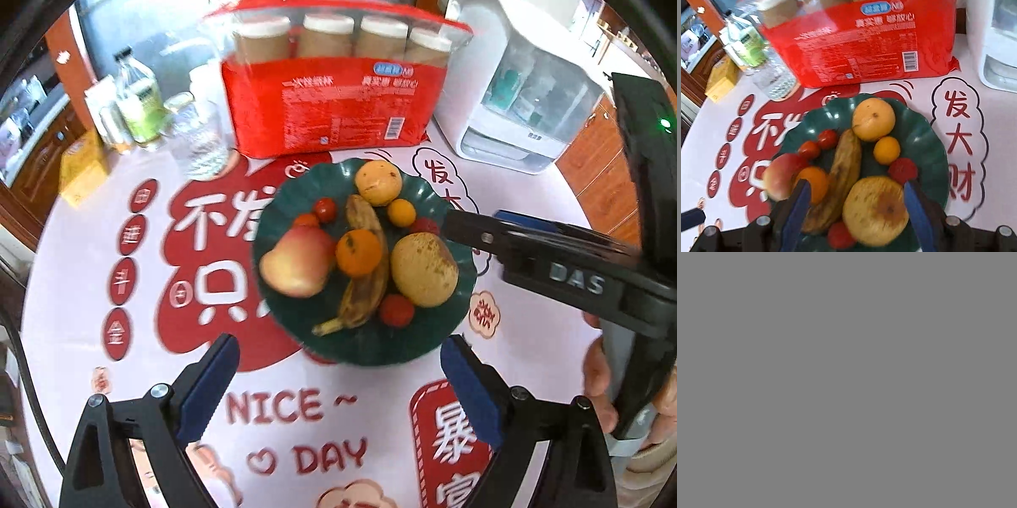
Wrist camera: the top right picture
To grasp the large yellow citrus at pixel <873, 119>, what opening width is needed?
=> 0.055 m
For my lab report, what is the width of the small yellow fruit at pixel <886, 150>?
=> 0.035 m
